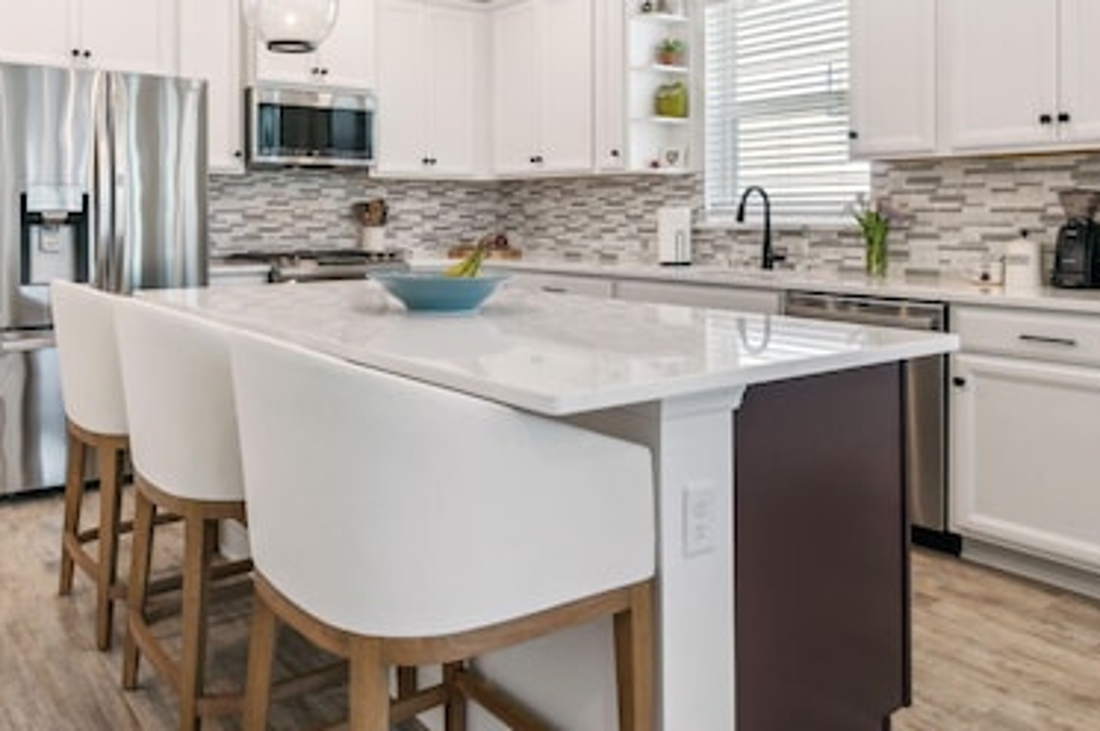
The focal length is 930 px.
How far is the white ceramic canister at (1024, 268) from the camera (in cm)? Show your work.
Opposite edges: (1022, 234), (1021, 294)
True span ~ 19.7 cm
Apparent span = sqrt((1022 - 1021)**2 + (294 - 234)**2) = 60 px
Depth = focal length * true span / apparent span = 930 * 19.7 / 60 = 305.4 cm
